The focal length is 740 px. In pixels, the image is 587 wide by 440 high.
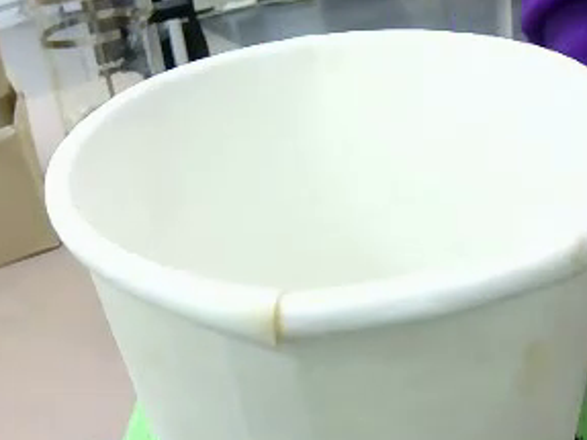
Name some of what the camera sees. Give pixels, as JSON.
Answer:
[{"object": "cup", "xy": [346, 275]}, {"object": "glass jug", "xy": [91, 11]}]

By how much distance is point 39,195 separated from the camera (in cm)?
48.3

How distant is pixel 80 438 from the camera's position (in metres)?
0.33

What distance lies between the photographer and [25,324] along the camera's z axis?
420mm

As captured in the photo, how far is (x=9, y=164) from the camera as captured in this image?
1.513 feet

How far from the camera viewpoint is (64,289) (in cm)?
45.0
